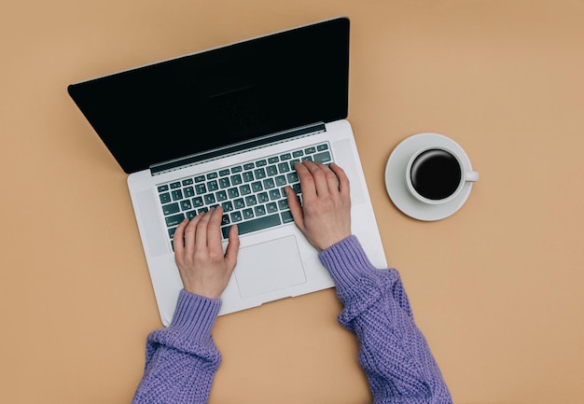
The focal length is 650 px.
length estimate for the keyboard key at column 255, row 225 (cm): 9.1
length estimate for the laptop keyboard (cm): 27.2
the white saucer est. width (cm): 13.7
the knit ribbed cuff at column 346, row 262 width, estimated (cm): 7.6
